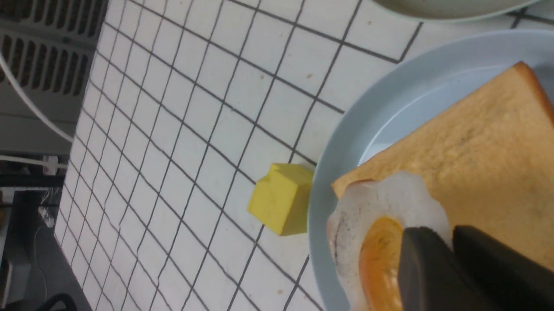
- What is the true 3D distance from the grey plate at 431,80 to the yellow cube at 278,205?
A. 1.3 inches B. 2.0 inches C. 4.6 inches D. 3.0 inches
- C. 4.6 inches
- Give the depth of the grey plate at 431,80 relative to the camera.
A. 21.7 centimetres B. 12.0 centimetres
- A. 21.7 centimetres
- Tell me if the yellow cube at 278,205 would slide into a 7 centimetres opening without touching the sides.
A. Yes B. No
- A. Yes
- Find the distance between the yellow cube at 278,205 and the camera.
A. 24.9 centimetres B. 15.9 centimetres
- A. 24.9 centimetres
